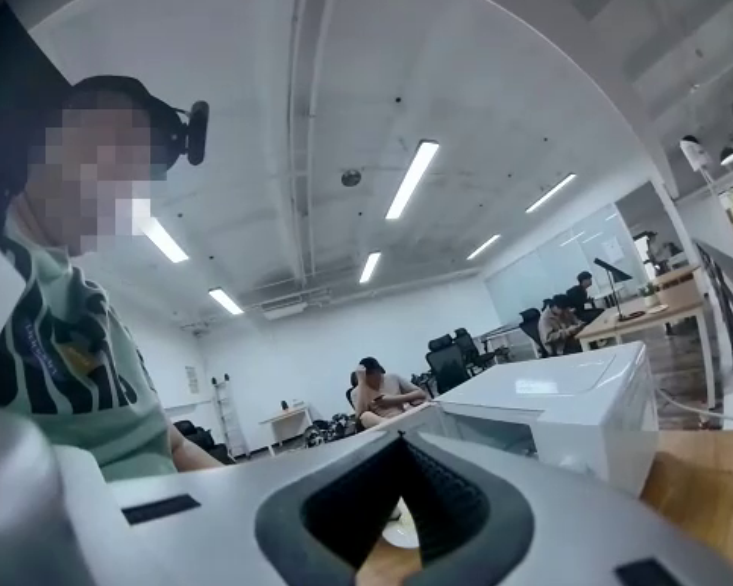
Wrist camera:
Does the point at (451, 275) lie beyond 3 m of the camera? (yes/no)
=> Yes
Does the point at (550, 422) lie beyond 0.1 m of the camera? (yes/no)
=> Yes
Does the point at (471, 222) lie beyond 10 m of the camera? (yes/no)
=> No
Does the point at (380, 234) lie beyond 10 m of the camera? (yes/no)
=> No
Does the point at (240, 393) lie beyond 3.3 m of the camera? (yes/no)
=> Yes
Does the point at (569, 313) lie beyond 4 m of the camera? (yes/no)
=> No
